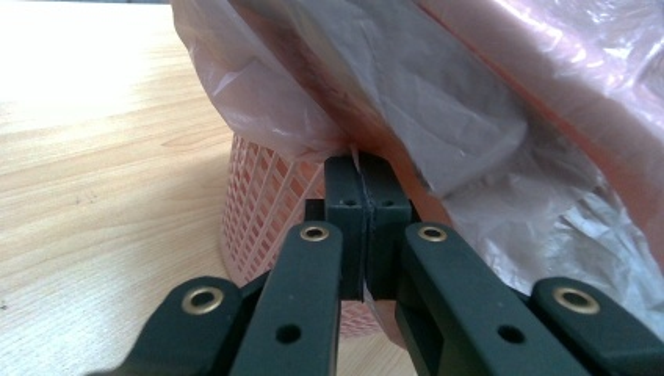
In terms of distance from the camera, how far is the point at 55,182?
0.827 feet

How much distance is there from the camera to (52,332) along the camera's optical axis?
0.203 m

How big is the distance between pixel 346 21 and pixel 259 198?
0.110 meters

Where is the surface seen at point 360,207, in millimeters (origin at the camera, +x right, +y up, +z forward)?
(7, -5, 85)

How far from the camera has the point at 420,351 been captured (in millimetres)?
69

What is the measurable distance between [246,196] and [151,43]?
29.9 cm

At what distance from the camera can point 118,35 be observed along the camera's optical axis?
368 millimetres

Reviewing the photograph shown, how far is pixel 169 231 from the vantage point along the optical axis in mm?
270

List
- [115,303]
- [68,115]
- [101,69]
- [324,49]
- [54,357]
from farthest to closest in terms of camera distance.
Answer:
[101,69] → [68,115] → [115,303] → [54,357] → [324,49]

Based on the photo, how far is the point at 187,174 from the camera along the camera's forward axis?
0.307 meters

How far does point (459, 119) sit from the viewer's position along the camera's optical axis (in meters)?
0.107

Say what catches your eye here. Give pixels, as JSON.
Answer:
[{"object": "film", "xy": [437, 101]}, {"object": "mesh wall", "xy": [262, 212]}]

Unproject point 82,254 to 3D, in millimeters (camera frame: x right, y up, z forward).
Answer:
(-173, -46, 233)

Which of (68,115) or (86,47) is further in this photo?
(86,47)

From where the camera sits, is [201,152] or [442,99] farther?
[201,152]

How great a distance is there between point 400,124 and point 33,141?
299 millimetres

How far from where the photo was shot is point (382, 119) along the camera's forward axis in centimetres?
10.2

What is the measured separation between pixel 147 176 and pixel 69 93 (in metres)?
0.108
